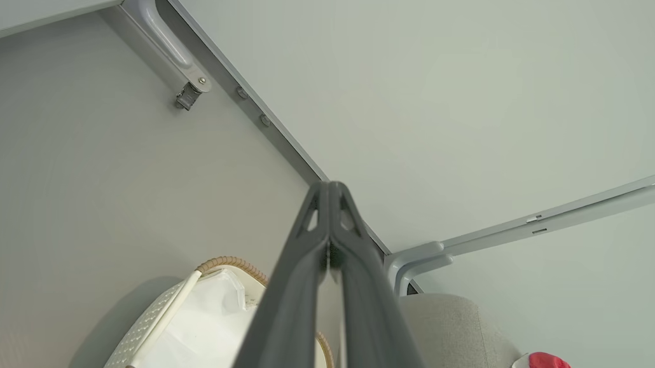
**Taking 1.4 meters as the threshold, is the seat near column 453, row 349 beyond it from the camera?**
No.

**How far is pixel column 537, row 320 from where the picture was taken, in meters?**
Roughly 1.072 meters.

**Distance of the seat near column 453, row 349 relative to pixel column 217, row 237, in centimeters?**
Roughly 50.2 centimeters.

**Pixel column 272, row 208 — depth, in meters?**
Roughly 0.756 meters.

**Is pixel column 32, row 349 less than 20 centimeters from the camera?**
No.

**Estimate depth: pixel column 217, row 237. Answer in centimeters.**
Roughly 60.6 centimeters.

